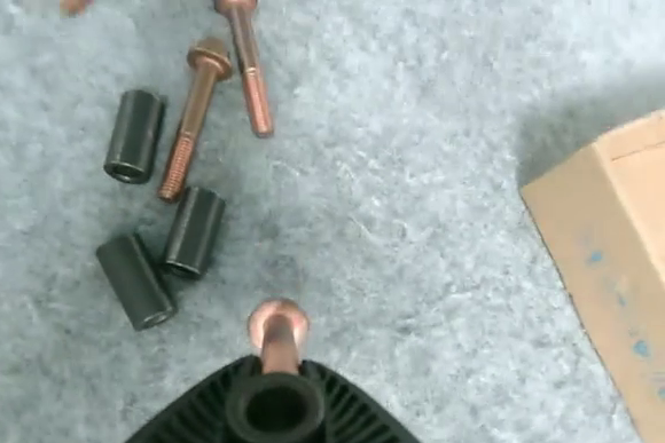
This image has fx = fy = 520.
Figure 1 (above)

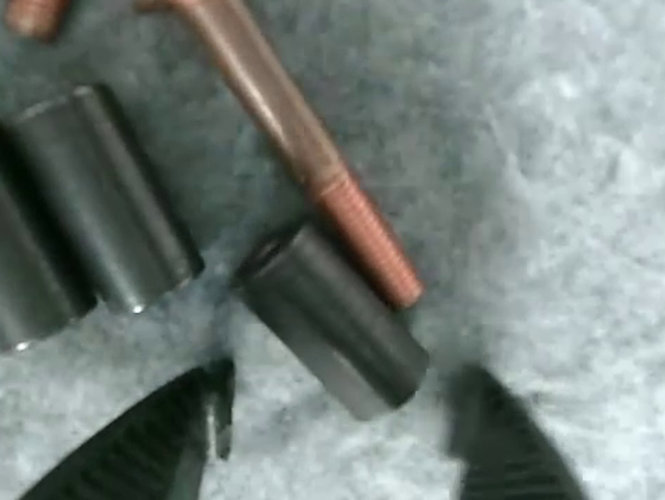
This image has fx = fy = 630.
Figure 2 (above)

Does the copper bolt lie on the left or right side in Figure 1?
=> left
